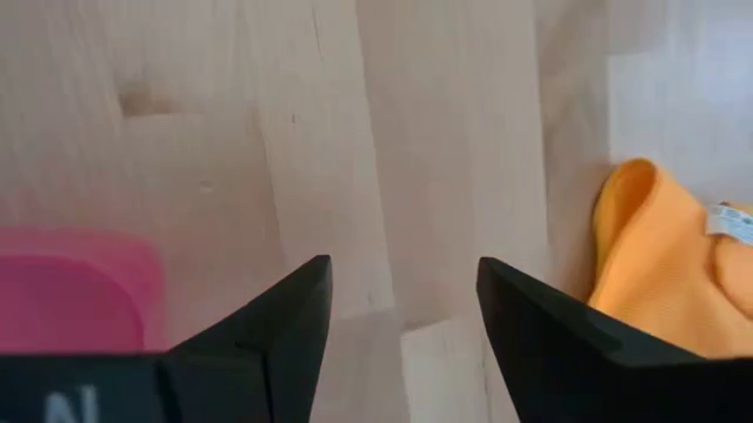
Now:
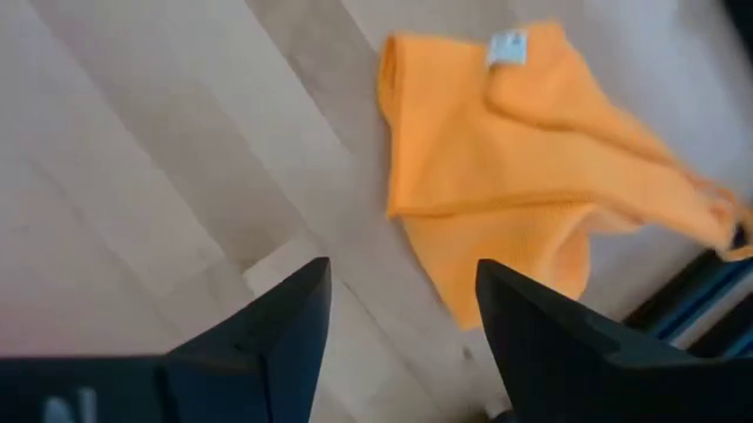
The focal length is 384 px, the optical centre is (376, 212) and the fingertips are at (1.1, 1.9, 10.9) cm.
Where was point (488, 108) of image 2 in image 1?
[709, 277]
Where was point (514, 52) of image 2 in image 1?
[746, 232]
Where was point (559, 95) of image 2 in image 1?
out of view
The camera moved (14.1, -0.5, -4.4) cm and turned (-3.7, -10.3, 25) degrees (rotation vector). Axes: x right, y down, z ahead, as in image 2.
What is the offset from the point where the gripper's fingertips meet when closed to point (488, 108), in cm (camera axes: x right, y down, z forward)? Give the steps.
Match in image 1: (709, 277)
Lens distortion: small
With the camera's turn undone = (709, 277) rotated by (3.7, 10.3, -25) degrees = (844, 69)
Parallax in x = 844 − 488 = 356 px
Pixels from centre = 844 − 376 = 468 px
Depth = (focal length × move right − pixels from centre × move ahead) / parallax = (384 × 14.1 − 468 × (-4.4)) / 356 = (5414.4 − (-2059.2)) / 356 = 7473.6 / 356 = 21.0 cm
Right of the camera = (x − centre x) × depth / focal length = (488 − 376) × 21.0 / 384 = 6.1 cm
Down from the camera = (y − centre y) × depth / focal length = (108 − 212) × 21.0 / 384 = -5.7 cm
From the fingertips = (right, down, depth) − fingertips = (6.1, -5.7, 21.0) − (1.1, 1.9, 10.9) = (5.0, -7.6, 10.1) cm
Between the fingers? no
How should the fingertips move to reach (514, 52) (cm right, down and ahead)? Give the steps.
Match in image 1: (746, 232)
Lens distortion: small
With the camera's turn undone = (746, 232) rotated by (3.7, 10.3, -25) degrees = (873, -4)
Parallax in x = 873 − 514 = 359 px
Pixels from centre = 873 − 376 = 497 px
Depth = (focal length × move right − pixels from centre × move ahead) / parallax = (384 × 14.1 − 497 × (-4.4)) / 359 = (5414.4 − (-2186.8)) / 359 = 7601.2 / 359 = 21.2 cm
Right of the camera = (x − centre x) × depth / focal length = (514 − 376) × 21.2 / 384 = 7.6 cm
Down from the camera = (y − centre y) × depth / focal length = (52 − 212) × 21.2 / 384 = -8.8 cm
From the fingertips = (right, down, depth) − fingertips = (7.6, -8.8, 21.2) − (1.1, 1.9, 10.9) = (6.5, -10.7, 10.3) cm
Between the fingers? no
